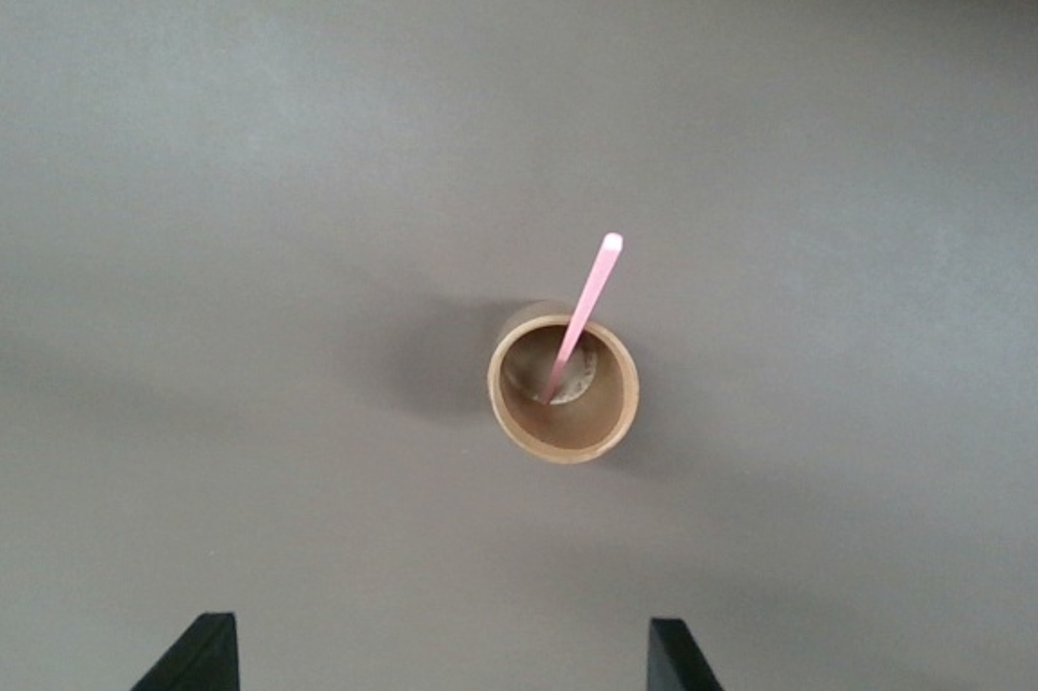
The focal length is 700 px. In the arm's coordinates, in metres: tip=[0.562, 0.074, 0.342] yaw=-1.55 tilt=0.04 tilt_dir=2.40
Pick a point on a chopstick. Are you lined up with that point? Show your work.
Chopstick: pixel (582, 313)
Going straight down, the gripper lands at: (489, 392)
Gap right in the picture ≈ 0.050 m
Gap up in the picture ≈ 0.064 m
Picture right, in the arm's axes = (cos(yaw), sin(yaw)) = (cos(-1.55), sin(-1.55)) = (0.021, -1.000)
Picture up, in the arm's axes = (-sin(yaw), cos(yaw)) = (1.000, 0.021)
Move = gap right · picture right + gap up · picture up = 0.050 · (0.021, -1.000) + 0.064 · (1.000, 0.021) = (0.065, -0.049) m
New position = tip + move = (0.562, 0.074) + (0.065, -0.049) = (0.627, 0.025) m
Distance to move = √(0.065² + (-0.049)²) = 0.081 m
Lined up (within 0.02 m)? 0.081 ≥ 0.02, so no
